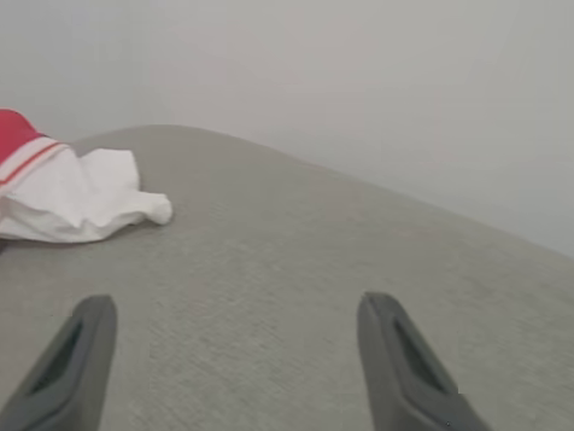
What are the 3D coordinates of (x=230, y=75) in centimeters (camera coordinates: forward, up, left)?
(73.1, 17.4, 7.1)

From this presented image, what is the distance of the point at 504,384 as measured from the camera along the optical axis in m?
0.28

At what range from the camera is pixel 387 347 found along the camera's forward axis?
9.2cm

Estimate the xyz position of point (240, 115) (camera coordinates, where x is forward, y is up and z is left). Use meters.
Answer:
(0.745, 0.126, 0.060)

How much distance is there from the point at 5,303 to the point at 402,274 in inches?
9.09

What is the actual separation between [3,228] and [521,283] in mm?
319

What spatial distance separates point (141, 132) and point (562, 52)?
372 mm

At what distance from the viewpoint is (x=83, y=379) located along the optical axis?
3.49 inches

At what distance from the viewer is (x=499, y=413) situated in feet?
0.88

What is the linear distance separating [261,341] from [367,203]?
0.17 metres

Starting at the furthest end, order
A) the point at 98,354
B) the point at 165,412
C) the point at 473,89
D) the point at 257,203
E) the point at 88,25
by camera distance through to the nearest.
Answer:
the point at 88,25, the point at 473,89, the point at 257,203, the point at 165,412, the point at 98,354

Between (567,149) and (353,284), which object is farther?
(567,149)

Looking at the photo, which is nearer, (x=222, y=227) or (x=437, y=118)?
(x=222, y=227)

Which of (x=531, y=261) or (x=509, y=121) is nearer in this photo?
(x=531, y=261)

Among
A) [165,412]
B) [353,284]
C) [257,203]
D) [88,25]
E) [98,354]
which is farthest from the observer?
[88,25]

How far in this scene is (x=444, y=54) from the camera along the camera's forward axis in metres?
0.54

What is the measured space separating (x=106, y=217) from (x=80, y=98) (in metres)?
0.66

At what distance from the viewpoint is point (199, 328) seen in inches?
12.13

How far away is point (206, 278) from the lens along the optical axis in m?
0.35

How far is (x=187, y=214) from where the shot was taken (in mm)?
420

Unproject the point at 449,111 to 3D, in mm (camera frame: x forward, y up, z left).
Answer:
(553, 94, -144)

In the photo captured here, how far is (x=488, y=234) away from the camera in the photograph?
411 mm
